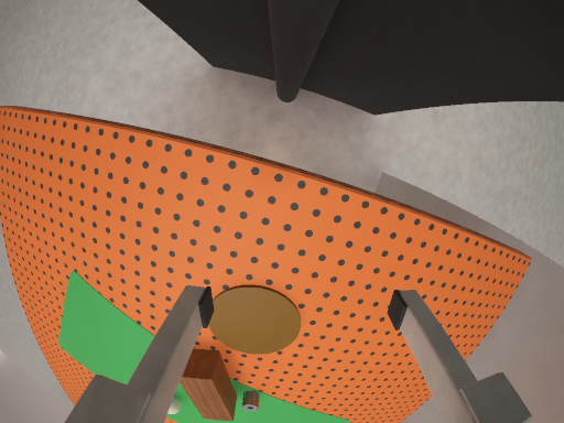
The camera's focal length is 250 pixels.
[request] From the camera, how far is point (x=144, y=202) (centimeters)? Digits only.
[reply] 18.9
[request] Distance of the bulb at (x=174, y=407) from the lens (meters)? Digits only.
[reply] 0.256
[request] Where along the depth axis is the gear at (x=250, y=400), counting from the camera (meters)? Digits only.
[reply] 0.251
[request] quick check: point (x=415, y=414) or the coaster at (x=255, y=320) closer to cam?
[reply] coaster at (x=255, y=320)
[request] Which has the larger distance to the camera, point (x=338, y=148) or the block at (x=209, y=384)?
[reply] point (x=338, y=148)
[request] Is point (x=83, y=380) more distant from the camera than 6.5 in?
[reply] yes
